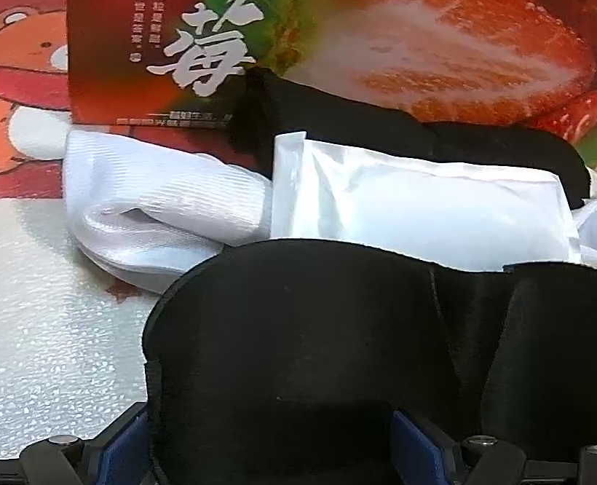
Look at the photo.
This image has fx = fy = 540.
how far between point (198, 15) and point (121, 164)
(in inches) Approx. 2.5 inches
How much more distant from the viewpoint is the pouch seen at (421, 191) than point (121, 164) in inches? Approx. 1.1 inches
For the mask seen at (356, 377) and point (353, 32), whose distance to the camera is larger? Point (353, 32)
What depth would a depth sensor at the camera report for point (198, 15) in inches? Approx. 7.3 inches
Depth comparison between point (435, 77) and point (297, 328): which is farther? Point (435, 77)
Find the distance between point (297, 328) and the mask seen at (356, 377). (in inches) Approx. 0.9 inches
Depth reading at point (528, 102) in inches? Approx. 9.6 inches
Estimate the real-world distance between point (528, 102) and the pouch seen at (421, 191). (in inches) Approx. 3.6 inches
